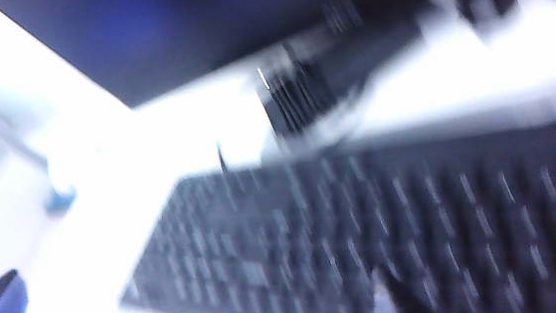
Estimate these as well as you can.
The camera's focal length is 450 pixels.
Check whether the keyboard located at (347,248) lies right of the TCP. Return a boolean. true
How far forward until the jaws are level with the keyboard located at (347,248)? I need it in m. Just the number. 0.126
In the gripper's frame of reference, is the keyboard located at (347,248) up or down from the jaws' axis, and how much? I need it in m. down 0.140
